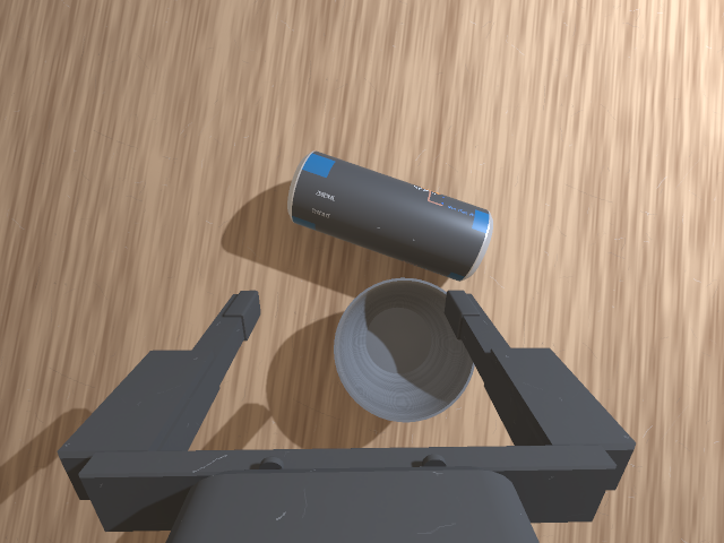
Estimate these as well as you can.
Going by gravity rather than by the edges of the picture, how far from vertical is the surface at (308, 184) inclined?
approximately 81°

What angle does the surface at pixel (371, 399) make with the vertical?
approximately 15°

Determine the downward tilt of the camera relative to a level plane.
approximately 86°

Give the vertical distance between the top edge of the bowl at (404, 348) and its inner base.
approximately 1.7 inches

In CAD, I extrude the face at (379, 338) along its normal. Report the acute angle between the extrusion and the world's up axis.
approximately 0°

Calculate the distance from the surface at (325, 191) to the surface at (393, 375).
approximately 5.6 inches

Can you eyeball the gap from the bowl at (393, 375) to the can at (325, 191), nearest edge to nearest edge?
approximately 0.5 inches

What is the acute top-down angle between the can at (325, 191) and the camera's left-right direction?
approximately 20°

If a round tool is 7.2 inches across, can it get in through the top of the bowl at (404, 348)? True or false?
false

